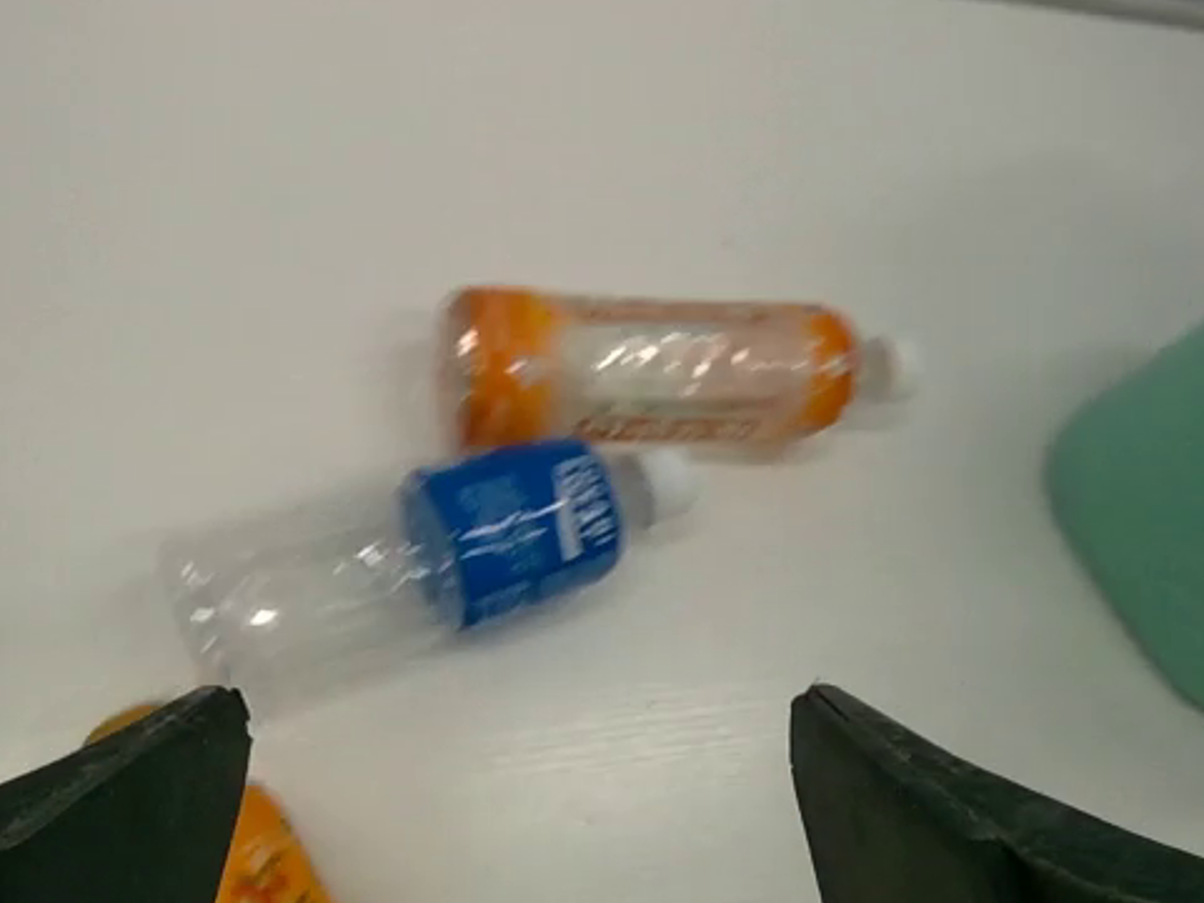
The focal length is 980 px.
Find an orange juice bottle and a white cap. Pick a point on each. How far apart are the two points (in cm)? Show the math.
Orange juice bottle: pixel (604, 371), depth ≈ 38.4 cm
White cap: pixel (669, 474), depth ≈ 39.3 cm
Offset across the image ≈ 4.7 cm
Depth offset = 39.3 − 38.4 = 0.9 cm
Distance = √(offset across the image² + depth offset²) = √(4.7² + 0.9²) = 4.8 cm
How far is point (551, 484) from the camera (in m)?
0.36
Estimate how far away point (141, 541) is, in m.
0.37
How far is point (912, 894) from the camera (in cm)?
10.2
